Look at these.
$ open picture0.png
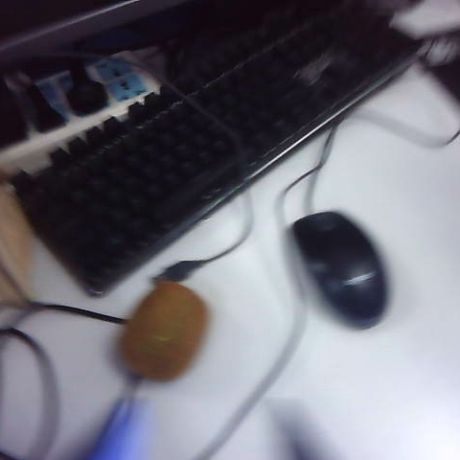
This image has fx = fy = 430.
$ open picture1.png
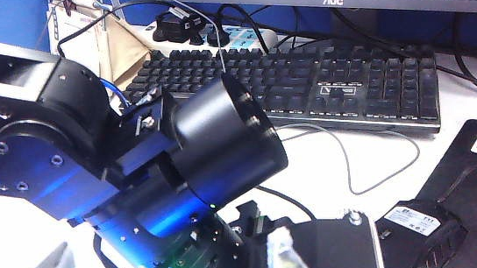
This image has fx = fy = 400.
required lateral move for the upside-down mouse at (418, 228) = right
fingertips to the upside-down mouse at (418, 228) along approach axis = 6.3 inches
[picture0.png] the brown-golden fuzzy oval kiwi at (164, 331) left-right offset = 2.0 inches left
